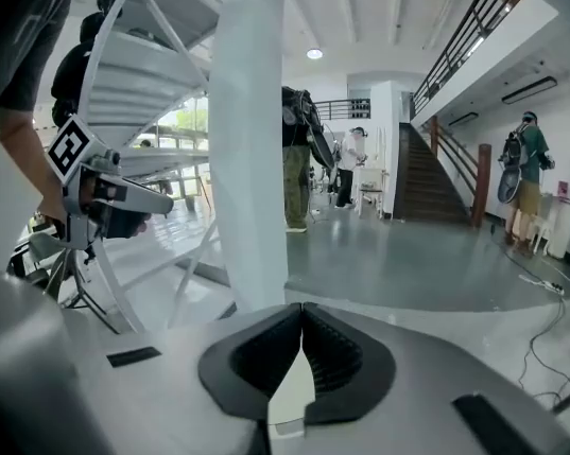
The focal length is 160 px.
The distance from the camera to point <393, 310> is 60.7 centimetres.
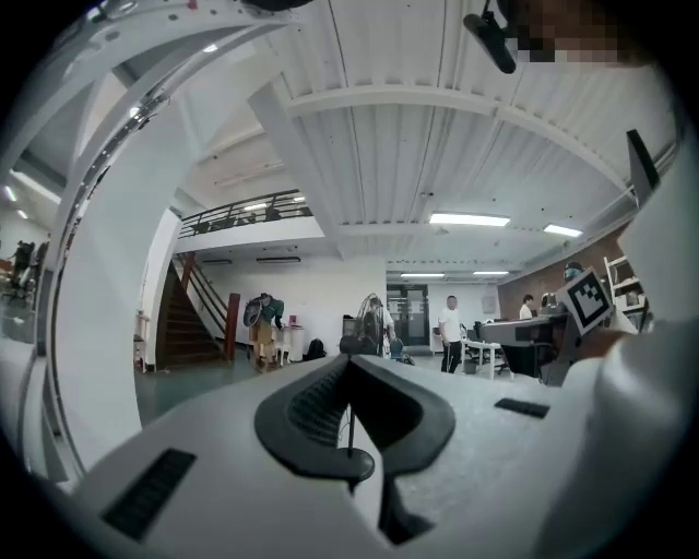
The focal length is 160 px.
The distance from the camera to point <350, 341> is 109.2 centimetres.
